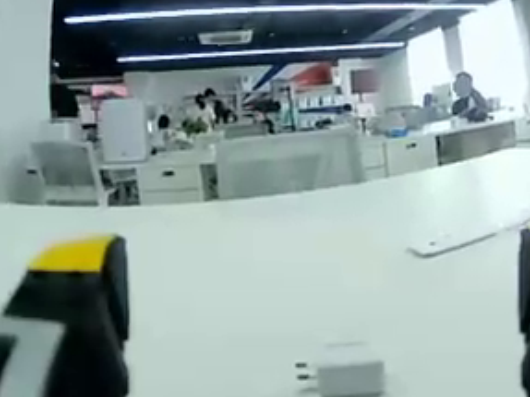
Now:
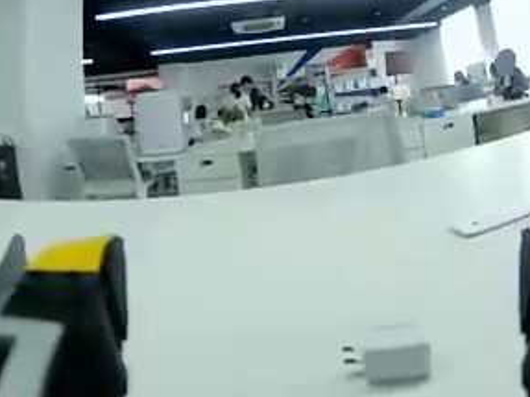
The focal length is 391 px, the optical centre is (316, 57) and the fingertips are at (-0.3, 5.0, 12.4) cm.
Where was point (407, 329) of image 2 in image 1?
[359, 347]
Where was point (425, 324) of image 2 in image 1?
[379, 342]
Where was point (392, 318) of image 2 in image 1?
[346, 336]
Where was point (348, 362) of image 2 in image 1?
[301, 378]
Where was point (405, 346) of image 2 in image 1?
[359, 363]
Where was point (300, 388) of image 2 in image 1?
out of view
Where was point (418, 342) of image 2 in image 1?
[371, 360]
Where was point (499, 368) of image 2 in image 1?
[455, 386]
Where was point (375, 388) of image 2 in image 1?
out of view
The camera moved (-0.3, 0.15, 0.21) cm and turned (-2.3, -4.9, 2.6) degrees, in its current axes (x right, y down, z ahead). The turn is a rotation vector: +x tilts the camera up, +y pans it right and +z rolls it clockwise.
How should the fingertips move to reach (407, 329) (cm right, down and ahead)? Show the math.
Match in image 1: (359, 347)
Lens distortion: too large to triangulate
Depth ≈ 22.6 cm
Right of the camera ≈ 6.5 cm
Down from the camera ≈ 19.6 cm
From the fingertips = (right, down, depth) − fingertips = (6.5, 19.6, 22.6) − (-0.3, 5.0, 12.4) = (6.8, 14.6, 10.2) cm
Between the fingers? no
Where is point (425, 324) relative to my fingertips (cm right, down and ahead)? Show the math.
Match in image 1: (379, 342)
Lens distortion: too large to triangulate
Depth ≈ 27.4 cm
Right of the camera ≈ 9.6 cm
Down from the camera ≈ 23.3 cm
From the fingertips = (right, down, depth) − fingertips = (9.6, 23.3, 27.4) − (-0.3, 5.0, 12.4) = (9.9, 18.3, 15.0) cm
Between the fingers? no
